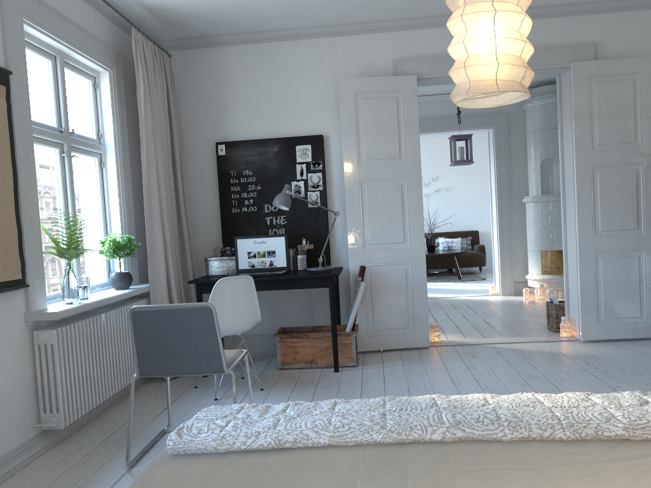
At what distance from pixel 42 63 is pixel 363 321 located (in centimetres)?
305

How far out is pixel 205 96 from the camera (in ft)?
16.4

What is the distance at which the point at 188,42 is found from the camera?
16.1 ft

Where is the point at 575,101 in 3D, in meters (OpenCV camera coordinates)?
(2.07, -1.26, 4.67)

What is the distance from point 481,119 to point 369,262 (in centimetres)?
389

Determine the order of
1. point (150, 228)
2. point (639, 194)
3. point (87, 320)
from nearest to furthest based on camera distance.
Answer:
point (87, 320), point (150, 228), point (639, 194)

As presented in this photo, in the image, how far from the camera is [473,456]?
1326mm

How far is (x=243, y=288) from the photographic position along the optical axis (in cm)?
380

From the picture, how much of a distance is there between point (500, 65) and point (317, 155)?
2.86 meters

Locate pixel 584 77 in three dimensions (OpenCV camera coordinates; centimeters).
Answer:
(214, -146, 465)

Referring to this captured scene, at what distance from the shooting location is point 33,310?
3.04m

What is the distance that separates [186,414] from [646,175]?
4.05 metres

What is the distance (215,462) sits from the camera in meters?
1.43

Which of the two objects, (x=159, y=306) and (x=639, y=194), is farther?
(x=639, y=194)

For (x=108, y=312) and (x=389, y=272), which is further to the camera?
(x=389, y=272)

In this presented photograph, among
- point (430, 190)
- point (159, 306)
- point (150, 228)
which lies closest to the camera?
point (159, 306)

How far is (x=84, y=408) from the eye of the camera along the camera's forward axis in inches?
130

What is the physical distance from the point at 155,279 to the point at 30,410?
146 cm

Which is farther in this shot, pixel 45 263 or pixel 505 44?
pixel 45 263

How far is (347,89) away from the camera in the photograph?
4.74m

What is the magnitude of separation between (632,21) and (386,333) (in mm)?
3312

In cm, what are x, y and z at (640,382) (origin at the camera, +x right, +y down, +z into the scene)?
(202, 82, 361)

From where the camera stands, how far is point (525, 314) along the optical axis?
6311 millimetres
